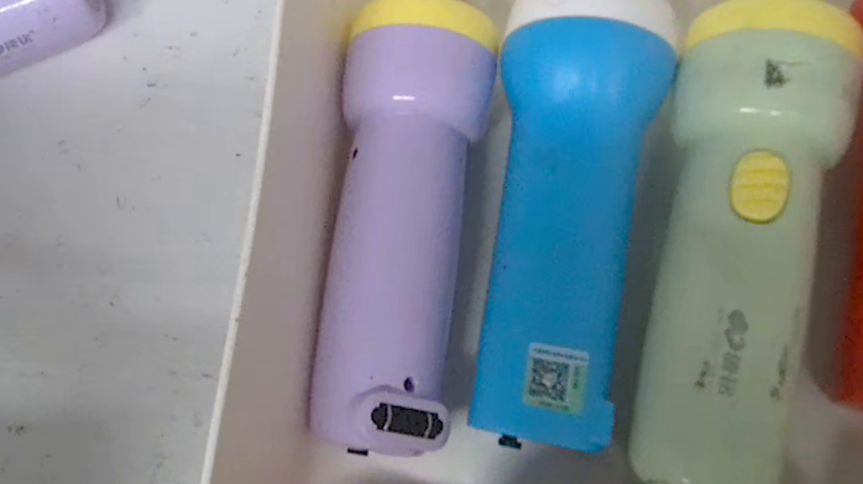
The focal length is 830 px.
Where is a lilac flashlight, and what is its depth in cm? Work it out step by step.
Pixel: (423, 45)
Edge pixels: (337, 216), (461, 230)
Size in the image = √((461 − 337)² + (230 − 216)²) = 125 px
Physical size ≈ 3.5 cm
Distance from the camera = focal length × physical size ÷ size in the image = 830 × 3.5 ÷ 125 = 23.2 cm
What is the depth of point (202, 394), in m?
0.27
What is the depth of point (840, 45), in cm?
20.7
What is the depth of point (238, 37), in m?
0.30
